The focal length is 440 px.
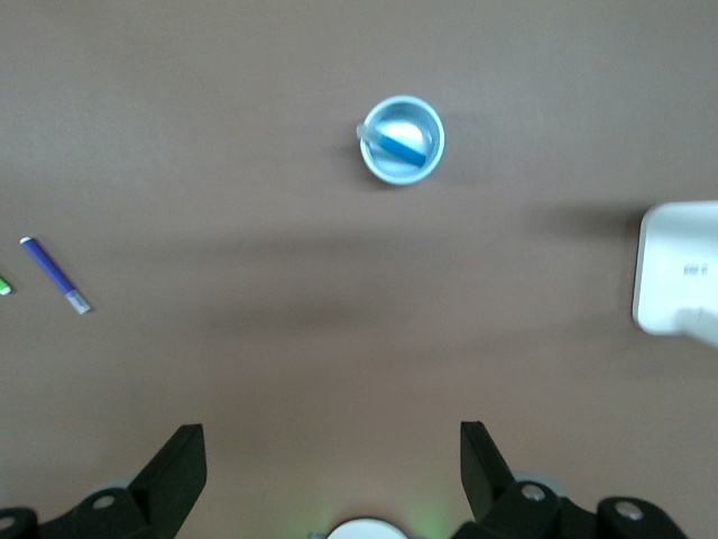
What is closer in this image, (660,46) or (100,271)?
(660,46)

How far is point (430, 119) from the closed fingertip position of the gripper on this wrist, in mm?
391

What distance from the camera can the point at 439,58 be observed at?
0.53m

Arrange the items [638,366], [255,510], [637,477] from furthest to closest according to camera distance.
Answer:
[255,510] → [637,477] → [638,366]

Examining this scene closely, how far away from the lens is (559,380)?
61.5cm

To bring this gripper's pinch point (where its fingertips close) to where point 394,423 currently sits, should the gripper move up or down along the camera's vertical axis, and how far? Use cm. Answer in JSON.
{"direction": "down", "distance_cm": 16.9}

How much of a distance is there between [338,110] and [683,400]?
623mm

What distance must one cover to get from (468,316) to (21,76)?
2.230 ft

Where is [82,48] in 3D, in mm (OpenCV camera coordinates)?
(-363, -289, 558)

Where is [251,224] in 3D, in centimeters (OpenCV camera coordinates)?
(-15.1, -6.5, 59.6)

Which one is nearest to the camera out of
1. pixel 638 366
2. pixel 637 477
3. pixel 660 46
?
pixel 660 46

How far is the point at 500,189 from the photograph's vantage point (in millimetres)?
561

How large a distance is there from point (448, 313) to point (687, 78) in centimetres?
40.6

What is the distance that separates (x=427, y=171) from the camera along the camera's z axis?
1.526 feet

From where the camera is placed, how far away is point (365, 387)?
2.101 feet

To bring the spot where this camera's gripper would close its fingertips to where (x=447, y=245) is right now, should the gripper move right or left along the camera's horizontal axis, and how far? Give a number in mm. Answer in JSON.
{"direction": "right", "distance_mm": 125}

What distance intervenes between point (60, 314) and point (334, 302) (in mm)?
419

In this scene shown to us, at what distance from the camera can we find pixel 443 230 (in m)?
0.58

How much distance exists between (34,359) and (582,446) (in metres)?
0.85

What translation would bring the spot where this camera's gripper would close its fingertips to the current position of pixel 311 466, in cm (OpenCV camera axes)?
(-6.8, 24.6, 51.5)

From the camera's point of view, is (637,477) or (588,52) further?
(637,477)

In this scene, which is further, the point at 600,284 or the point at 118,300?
the point at 118,300

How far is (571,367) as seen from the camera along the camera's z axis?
61.0cm

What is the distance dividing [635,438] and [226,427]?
0.61 metres

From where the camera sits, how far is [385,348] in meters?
0.62

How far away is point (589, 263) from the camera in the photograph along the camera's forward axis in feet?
1.89

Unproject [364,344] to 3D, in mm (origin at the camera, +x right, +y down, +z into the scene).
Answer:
(3, 104, 625)
